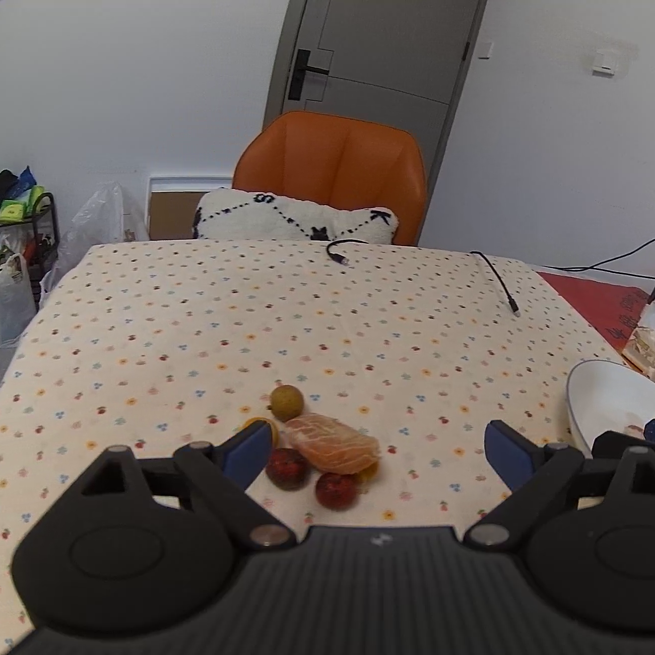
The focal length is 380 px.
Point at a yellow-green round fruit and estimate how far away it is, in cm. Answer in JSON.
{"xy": [286, 402], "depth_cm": 24.5}
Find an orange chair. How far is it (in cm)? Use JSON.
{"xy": [334, 166], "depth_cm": 87.8}
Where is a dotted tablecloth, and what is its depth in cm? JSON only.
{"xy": [284, 322], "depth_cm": 35.1}
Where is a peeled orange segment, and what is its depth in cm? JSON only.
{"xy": [334, 446], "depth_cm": 20.6}
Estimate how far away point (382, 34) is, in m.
1.251
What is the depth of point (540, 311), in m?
0.508
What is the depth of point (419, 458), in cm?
25.9
